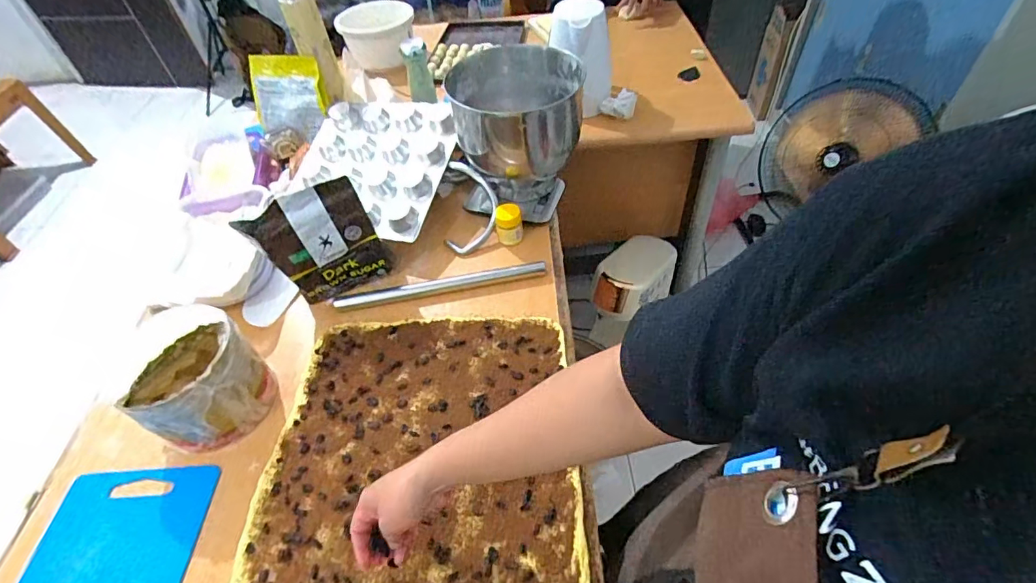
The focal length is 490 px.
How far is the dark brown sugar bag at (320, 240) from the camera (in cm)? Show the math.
Edges: (237, 231), (347, 177)
True span ≈ 18.9 cm
Span in pixels = sqrt((347 - 237)^2 + (231 - 177)^2) = 123 px
Depth = focal length * true span / span in pixels = 490 * 18.9 / 123 = 75.3 cm
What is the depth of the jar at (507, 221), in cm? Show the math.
Edges: (507, 202), (510, 246)
True span ≈ 7.6 cm
Span in pixels = sqrt((510 - 507)^2 + (246 - 202)^2) = 44 px
Depth = focal length * true span / span in pixels = 490 * 7.6 / 44 = 84.6 cm
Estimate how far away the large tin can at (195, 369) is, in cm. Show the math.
Edges: (116, 391), (277, 391)
True span ≈ 21.6 cm
Span in pixels = 277 - 116 = 161 px
Depth = focal length * true span / span in pixels = 490 * 21.6 / 161 = 65.7 cm
